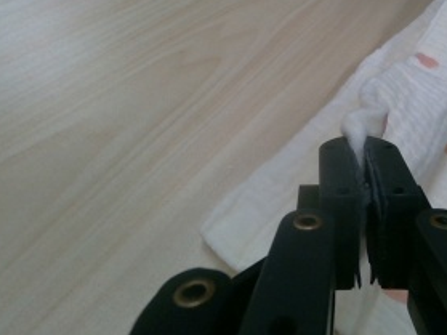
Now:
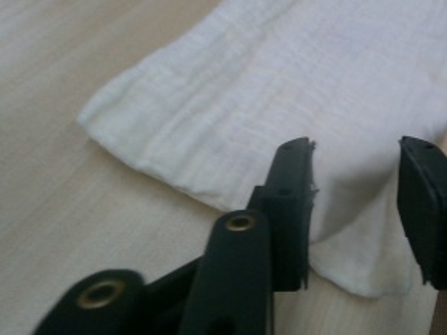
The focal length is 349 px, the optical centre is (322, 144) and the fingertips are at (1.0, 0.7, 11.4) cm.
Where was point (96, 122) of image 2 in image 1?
[212, 230]
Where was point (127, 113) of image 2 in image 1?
[234, 220]
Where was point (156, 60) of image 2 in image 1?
[260, 172]
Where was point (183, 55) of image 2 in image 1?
[282, 165]
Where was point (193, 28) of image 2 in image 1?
[292, 140]
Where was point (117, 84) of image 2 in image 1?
[231, 196]
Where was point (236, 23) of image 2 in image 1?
[328, 131]
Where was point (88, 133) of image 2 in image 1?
[205, 240]
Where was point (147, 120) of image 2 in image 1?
[249, 225]
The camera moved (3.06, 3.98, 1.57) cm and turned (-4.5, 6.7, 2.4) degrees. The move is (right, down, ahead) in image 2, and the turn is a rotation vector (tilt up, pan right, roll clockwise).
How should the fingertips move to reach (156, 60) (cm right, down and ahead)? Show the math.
In image 1: (260, 172)
Lens distortion: small
Without the rotation = (260, 172) rotated by (4.5, -6.7, -2.4) degrees = (218, 148)
Disparity in y = 148 - 60 = 88 px
Pixels from centre = 148 - 144 = 4 px
Depth = (focal length * move down - pixels from centre * move ahead) / disparity = (349 * 3.98 - 4 * 1.57) / 88 = (1389.02 - 6.28) / 88 = 1382.74 / 88 = 15.7 cm
Right of the camera = (x - centre x) * depth / focal length = (156 - 322) * 15.7 / 349 = -7.5 cm
Down from the camera = (y - centre y) * depth / focal length = (60 - 144) * 15.7 / 349 = -3.8 cm
Offset = (right, down, depth) - fingertips = (-7.5, -3.8, 15.7) - (1.0, 0.7, 11.4) = (-8.5, -4.5, 4.3) cm
Is that point where the fingertips would close? no
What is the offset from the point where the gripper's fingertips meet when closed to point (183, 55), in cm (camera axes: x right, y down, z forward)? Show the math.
In image 1: (282, 165)
Lens distortion: small
Without the rotation = (282, 165) rotated by (4.5, -6.7, -2.4) degrees = (240, 140)
Disparity in y = 140 - 55 = 85 px
Pixels from centre = 140 - 144 = -4 px
Depth = (focal length * move down - pixels from centre * move ahead) / disparity = (349 * 3.98 - (-4) * 1.57) / 85 = (1389.02 - (-6.28)) / 85 = 1395.3 / 85 = 16.4 cm
Right of the camera = (x - centre x) * depth / focal length = (183 - 322) * 16.4 / 349 = -6.5 cm
Down from the camera = (y - centre y) * depth / focal length = (55 - 144) * 16.4 / 349 = -4.2 cm
Offset = (right, down, depth) - fingertips = (-6.5, -4.2, 16.4) - (1.0, 0.7, 11.4) = (-7.5, -4.9, 5.0) cm
Is that point where the fingertips would close? no
